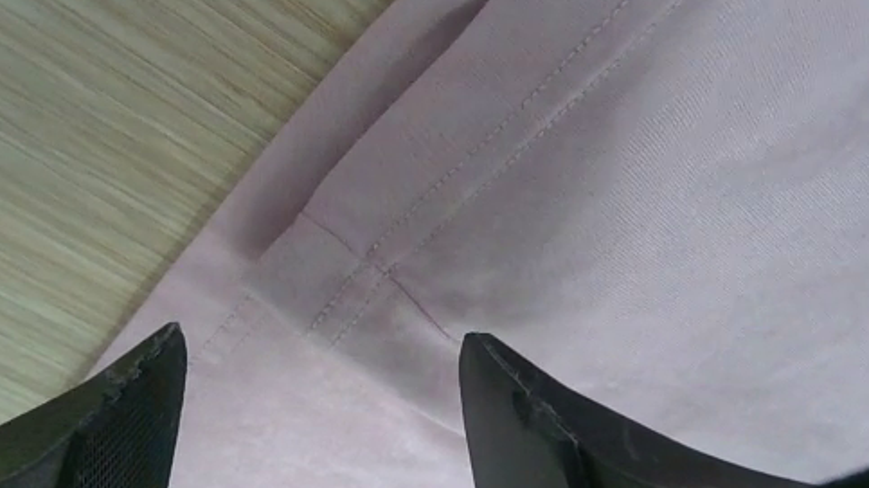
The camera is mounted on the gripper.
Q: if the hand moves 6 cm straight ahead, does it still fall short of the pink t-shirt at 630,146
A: no
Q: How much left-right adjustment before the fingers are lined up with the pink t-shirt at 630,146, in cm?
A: 6.7 right
